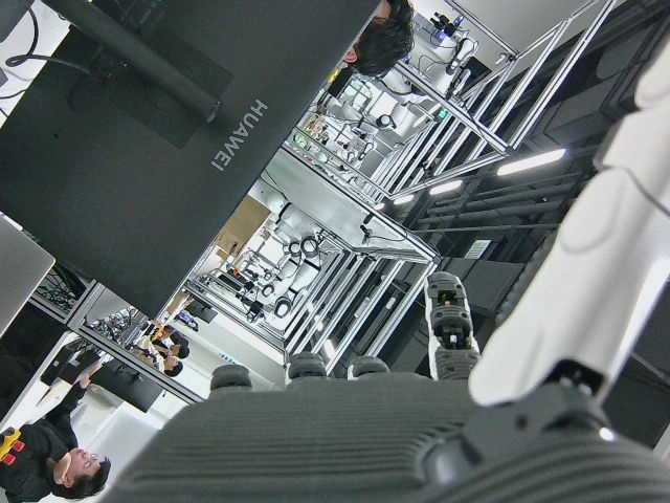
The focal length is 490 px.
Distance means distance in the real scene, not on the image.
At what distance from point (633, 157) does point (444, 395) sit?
5.3 cm

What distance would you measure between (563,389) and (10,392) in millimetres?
2426

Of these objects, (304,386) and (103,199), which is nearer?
(304,386)

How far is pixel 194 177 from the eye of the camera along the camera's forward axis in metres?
0.634

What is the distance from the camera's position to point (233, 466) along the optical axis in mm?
78

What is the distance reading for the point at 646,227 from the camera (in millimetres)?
76

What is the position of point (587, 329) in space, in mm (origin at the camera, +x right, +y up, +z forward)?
(39, -12, 75)

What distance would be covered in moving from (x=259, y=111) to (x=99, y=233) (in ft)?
0.859

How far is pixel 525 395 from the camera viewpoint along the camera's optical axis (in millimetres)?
76

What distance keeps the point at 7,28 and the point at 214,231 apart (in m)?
0.412

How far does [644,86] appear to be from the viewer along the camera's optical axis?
0.089 metres

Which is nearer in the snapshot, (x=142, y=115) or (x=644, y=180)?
(x=644, y=180)

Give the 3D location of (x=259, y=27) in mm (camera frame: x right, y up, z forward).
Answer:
(-103, 301, 643)

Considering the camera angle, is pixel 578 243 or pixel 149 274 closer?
pixel 578 243

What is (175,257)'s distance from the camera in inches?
24.92

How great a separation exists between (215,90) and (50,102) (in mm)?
218

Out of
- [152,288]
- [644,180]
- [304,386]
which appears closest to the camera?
[644,180]

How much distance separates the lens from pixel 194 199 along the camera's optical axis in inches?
24.94

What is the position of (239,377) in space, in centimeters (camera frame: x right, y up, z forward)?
(-3.5, -4.4, 17.5)

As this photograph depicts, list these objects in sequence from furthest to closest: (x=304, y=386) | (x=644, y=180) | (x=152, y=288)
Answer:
(x=152, y=288) > (x=304, y=386) > (x=644, y=180)

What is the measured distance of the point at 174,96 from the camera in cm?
57.3

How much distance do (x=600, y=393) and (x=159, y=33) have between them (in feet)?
2.310

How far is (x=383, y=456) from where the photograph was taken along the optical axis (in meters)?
0.079
